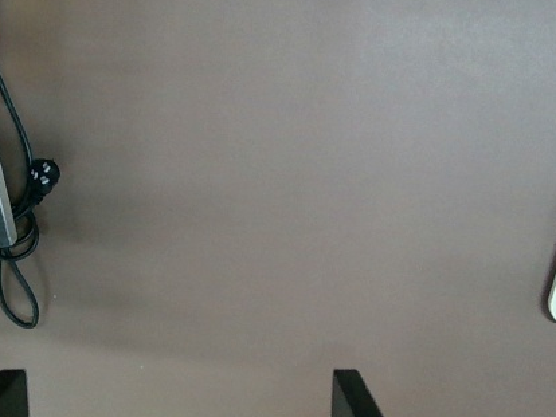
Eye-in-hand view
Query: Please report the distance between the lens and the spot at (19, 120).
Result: 22.9 in
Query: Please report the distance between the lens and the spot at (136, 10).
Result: 21.9 in
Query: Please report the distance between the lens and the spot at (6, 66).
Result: 22.3 in
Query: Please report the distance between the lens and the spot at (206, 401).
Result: 26.8 in
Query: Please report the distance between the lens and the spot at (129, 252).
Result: 24.8 in
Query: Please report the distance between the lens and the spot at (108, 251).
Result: 24.8 in
